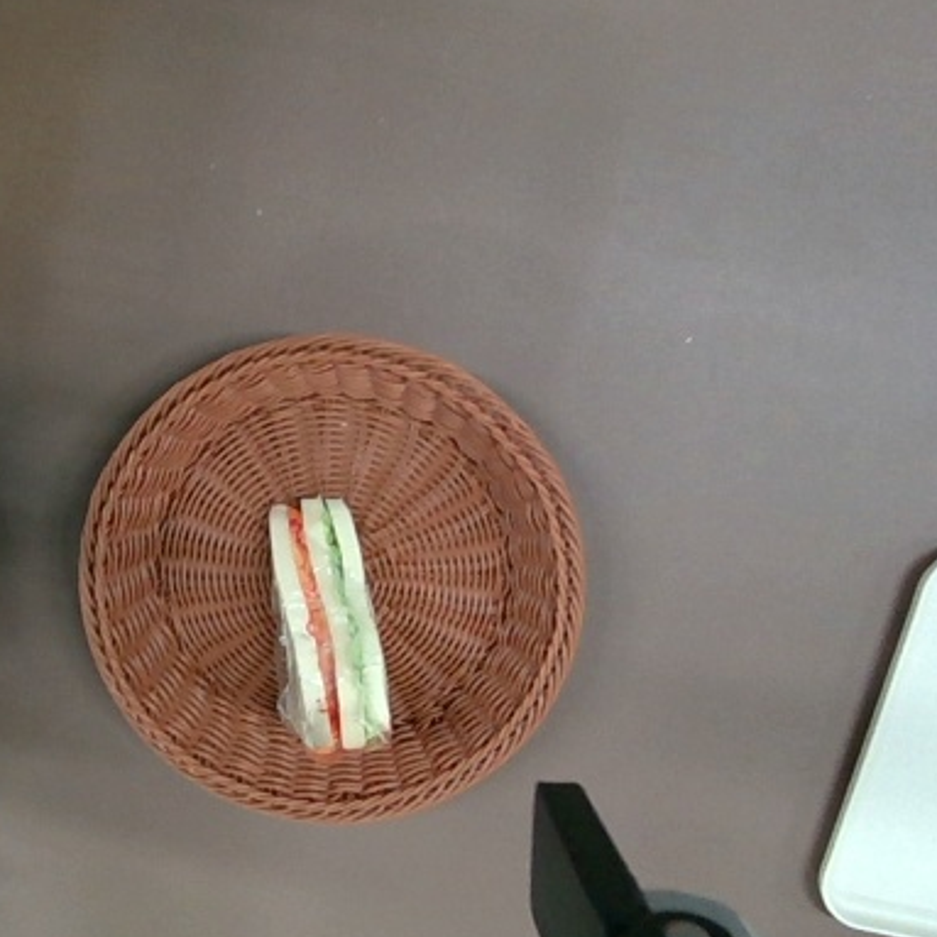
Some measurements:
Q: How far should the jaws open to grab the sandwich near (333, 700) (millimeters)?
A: 50 mm
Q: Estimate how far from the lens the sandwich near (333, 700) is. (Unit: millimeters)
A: 505 mm
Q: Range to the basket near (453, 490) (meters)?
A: 0.580 m
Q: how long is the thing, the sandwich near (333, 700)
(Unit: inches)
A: 5.7 in
